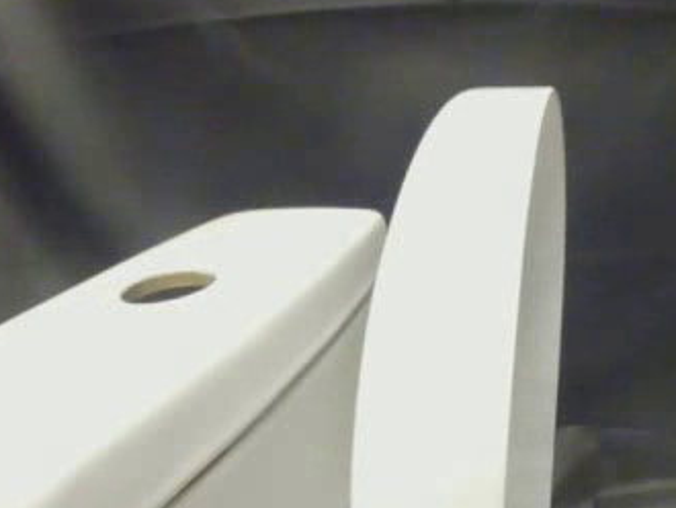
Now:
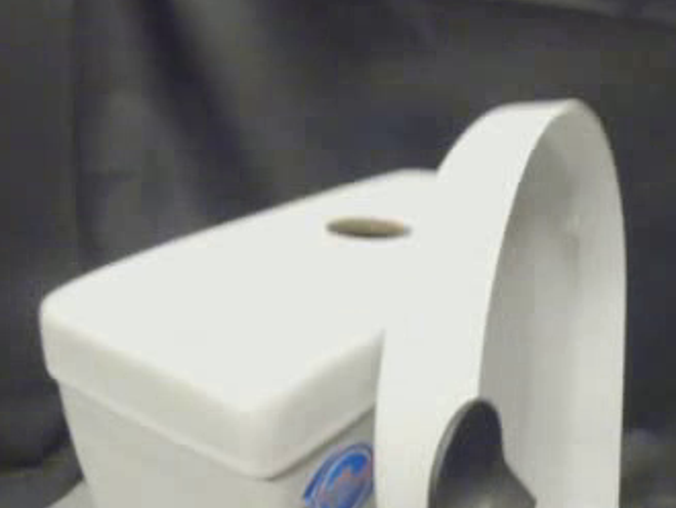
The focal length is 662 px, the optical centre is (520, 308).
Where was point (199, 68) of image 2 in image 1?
[37, 139]
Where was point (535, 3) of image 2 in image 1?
[352, 7]
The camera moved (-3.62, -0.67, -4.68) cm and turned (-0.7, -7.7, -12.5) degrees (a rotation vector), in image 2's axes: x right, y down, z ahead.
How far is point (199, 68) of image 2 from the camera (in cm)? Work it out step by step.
In image 1: (37, 139)
Lens distortion: too large to triangulate
Estimated depth ≈ 94.1 cm
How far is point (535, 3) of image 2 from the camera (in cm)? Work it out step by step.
In image 1: (352, 7)
Lens distortion: too large to triangulate
Estimated depth ≈ 84.4 cm
